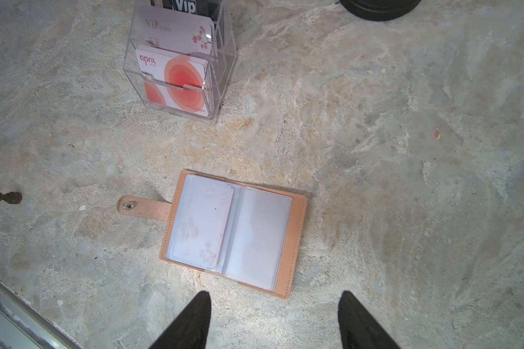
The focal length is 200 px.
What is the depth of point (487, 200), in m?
0.22
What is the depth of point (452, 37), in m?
0.25
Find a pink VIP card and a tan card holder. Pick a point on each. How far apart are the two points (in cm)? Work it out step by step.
Pink VIP card: pixel (175, 31), depth ≈ 22.4 cm
Tan card holder: pixel (235, 223), depth ≈ 24.4 cm
Offset across the image ≈ 21.1 cm
Depth offset = 24.4 - 22.4 = 2.0 cm
Distance = sqrt(offset across the image^2 + depth offset^2) = sqrt(21.1^2 + 2.0^2) = 21.2 cm
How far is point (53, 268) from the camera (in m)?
0.26
